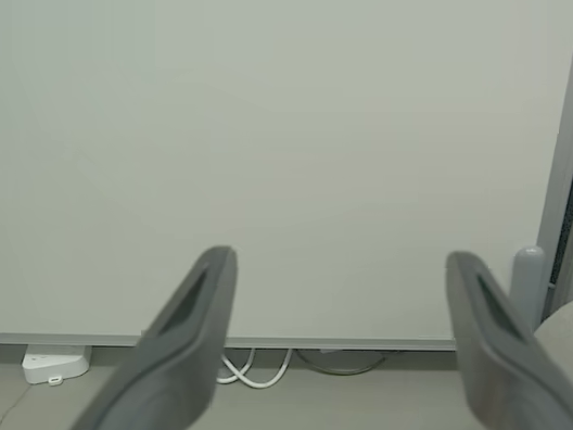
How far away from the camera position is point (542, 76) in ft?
1.864

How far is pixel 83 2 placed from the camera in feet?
1.970

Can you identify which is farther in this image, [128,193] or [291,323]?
[291,323]

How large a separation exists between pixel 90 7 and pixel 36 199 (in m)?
0.262

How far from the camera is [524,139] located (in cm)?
60.4

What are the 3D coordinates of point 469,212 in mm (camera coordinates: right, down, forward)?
(233, -4, 655)

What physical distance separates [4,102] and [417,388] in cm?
67.3

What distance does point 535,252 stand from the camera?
2.179 feet

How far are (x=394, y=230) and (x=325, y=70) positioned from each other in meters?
0.222

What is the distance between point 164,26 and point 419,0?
27.7 centimetres

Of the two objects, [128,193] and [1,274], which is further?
[1,274]

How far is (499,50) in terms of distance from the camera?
56.3 cm

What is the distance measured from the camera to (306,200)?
67.5cm

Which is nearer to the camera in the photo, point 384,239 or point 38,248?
point 384,239

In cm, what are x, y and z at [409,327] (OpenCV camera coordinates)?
(17.8, 16.3, 74.9)

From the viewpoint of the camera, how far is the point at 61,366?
84.7cm

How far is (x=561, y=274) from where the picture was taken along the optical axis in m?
0.687

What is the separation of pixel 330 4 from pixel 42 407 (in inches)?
27.25

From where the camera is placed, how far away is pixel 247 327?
2.552 ft

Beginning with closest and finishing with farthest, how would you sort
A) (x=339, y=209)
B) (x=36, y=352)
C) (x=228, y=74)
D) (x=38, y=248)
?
1. (x=228, y=74)
2. (x=339, y=209)
3. (x=38, y=248)
4. (x=36, y=352)

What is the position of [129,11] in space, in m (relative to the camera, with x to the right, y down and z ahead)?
(-0.168, -0.219, 0.598)

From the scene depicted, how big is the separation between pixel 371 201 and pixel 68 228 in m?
0.403

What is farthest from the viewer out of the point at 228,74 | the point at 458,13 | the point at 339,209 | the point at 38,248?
the point at 38,248
